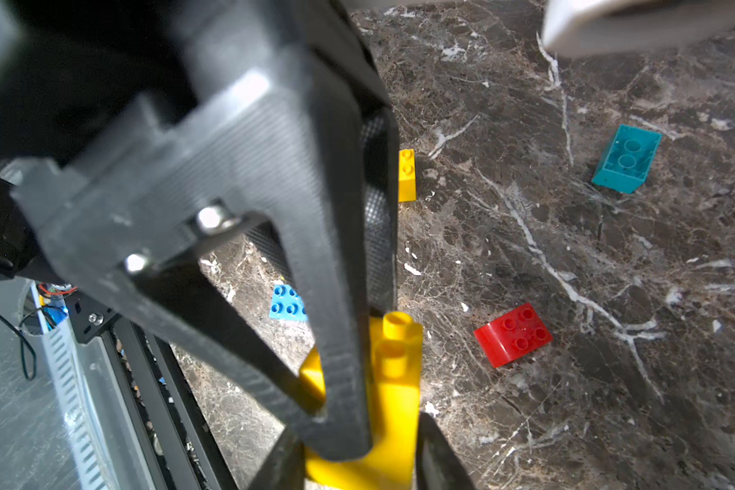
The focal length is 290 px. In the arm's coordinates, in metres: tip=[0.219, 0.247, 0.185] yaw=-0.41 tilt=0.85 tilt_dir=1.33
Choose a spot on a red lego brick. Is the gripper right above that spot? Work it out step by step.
Red lego brick: at (515, 334)
Spot straight below the gripper: (357, 428)
Error right in the image: about 0.101 m
Error up in the image: about 0.049 m
Image right, in the arm's axes = (cos(yaw), sin(yaw)) = (cos(-0.41), sin(-0.41)) = (0.917, -0.399)
Image up, in the arm's axes = (-sin(yaw), cos(yaw)) = (0.399, 0.917)
Move = error right * image right + error up * image up = 0.101 * (0.917, -0.399) + 0.049 * (0.399, 0.917) = (0.112, 0.005) m
Target = tip + move = (0.219, 0.247) + (0.112, 0.005) = (0.331, 0.252) m
Distance to move = sqrt(0.112^2 + 0.005^2) = 0.112 m
Lined up (within 0.02 m)? 0.112 >= 0.02, so no
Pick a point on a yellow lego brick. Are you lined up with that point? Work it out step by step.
Yellow lego brick: at (375, 475)
Spot straight below the gripper: (357, 428)
Error right in the image: about 0.008 m
Error up in the image: about -0.010 m
Image right, in the arm's axes = (cos(yaw), sin(yaw)) = (cos(-0.41), sin(-0.41)) = (0.917, -0.399)
Image up, in the arm's axes = (-sin(yaw), cos(yaw)) = (0.399, 0.917)
Move = error right * image right + error up * image up = 0.008 * (0.917, -0.399) + (-0.010) * (0.399, 0.917) = (0.003, -0.012) m
Target = tip + move = (0.219, 0.247) + (0.003, -0.012) = (0.222, 0.235) m
Distance to move = sqrt(0.003^2 + (-0.012)^2) = 0.012 m
Lined up (within 0.02 m)? 0.012 < 0.02, so yes
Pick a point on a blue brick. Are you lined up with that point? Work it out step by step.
Blue brick: at (621, 174)
Spot straight below the gripper: (357, 428)
Error right in the image: about 0.203 m
Error up in the image: about 0.171 m
Image right, in the arm's axes = (cos(yaw), sin(yaw)) = (cos(-0.41), sin(-0.41)) = (0.917, -0.399)
Image up, in the arm's axes = (-sin(yaw), cos(yaw)) = (0.399, 0.917)
Move = error right * image right + error up * image up = 0.203 * (0.917, -0.399) + 0.171 * (0.399, 0.917) = (0.254, 0.076) m
Target = tip + move = (0.219, 0.247) + (0.254, 0.076) = (0.473, 0.323) m
Distance to move = sqrt(0.254^2 + 0.076^2) = 0.265 m
Lined up (within 0.02 m)? 0.265 >= 0.02, so no
